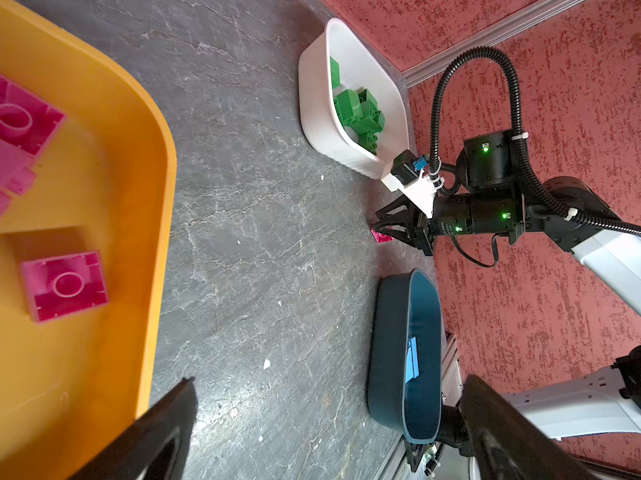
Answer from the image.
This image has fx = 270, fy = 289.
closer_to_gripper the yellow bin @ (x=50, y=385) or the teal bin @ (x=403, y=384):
The yellow bin
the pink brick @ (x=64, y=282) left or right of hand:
Left
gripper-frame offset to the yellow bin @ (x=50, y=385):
Left by 16.1 centimetres, then down by 5.4 centimetres, then forward by 4.5 centimetres
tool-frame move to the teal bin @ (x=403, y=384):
Right by 10.6 centimetres, then down by 25.1 centimetres, then forward by 18.8 centimetres
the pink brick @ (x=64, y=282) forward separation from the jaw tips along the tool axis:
6.8 centimetres
